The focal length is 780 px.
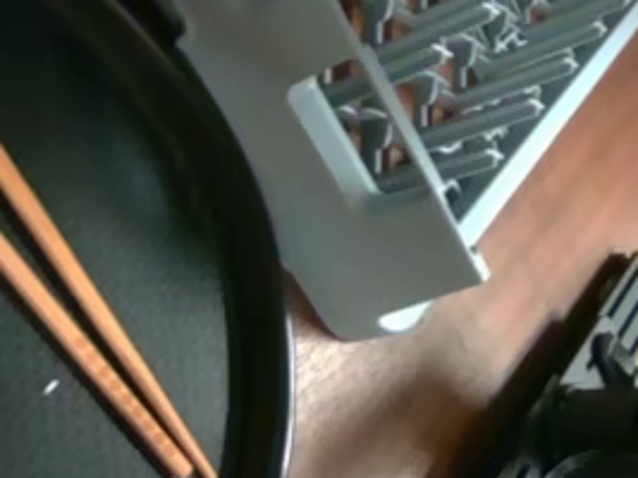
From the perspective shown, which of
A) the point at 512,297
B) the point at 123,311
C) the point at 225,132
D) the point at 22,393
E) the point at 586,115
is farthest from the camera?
the point at 586,115

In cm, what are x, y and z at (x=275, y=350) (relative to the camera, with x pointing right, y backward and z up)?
(-1.8, -35.3, -5.0)

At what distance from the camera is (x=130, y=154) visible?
0.339 m

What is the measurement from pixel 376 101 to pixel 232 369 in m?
0.133

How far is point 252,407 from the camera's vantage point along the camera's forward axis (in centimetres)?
34.9

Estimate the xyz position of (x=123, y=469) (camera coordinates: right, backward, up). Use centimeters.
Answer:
(-7.6, -31.1, -9.0)

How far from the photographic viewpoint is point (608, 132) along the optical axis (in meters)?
0.641

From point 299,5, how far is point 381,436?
0.225 metres

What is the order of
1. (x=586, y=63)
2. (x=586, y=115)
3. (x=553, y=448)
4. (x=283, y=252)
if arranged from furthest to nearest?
(x=586, y=115) > (x=586, y=63) > (x=553, y=448) > (x=283, y=252)

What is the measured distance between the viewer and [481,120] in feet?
1.356

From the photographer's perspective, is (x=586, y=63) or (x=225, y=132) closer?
(x=225, y=132)

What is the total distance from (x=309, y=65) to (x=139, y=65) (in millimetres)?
76

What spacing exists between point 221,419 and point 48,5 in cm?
18.3

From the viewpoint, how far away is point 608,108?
0.649 m

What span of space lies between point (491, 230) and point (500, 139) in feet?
0.200

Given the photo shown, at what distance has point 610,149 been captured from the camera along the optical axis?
2.100 feet

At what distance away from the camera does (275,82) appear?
0.327m

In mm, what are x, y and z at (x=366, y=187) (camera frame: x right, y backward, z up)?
(22, -339, 22)

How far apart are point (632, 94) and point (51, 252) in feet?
1.841

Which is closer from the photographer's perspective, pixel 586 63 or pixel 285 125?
pixel 285 125

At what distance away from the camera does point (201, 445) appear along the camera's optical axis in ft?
1.101

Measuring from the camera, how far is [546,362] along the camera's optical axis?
524mm

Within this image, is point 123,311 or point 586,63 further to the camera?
point 586,63
